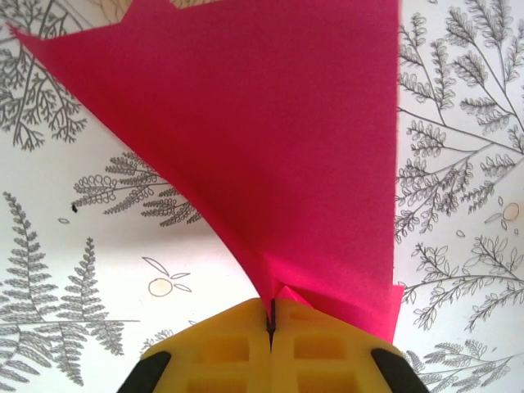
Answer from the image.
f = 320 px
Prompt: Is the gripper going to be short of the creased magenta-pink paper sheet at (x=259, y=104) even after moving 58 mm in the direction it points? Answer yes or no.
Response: no

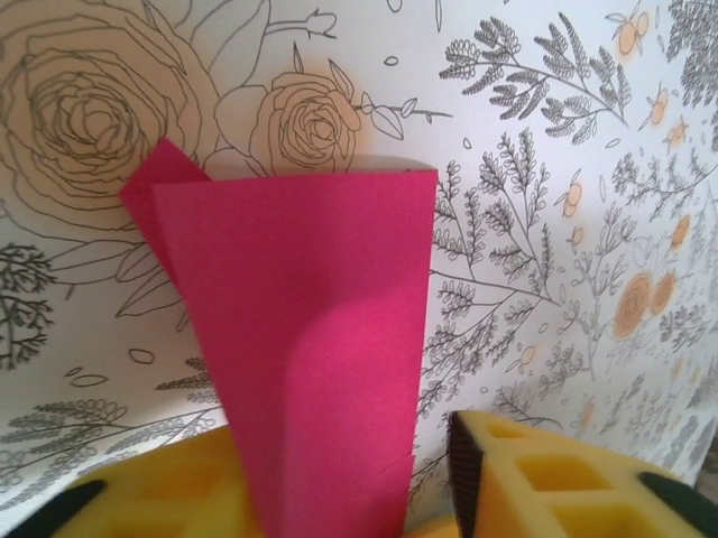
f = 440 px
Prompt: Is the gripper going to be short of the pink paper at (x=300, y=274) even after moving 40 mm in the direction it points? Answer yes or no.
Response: no

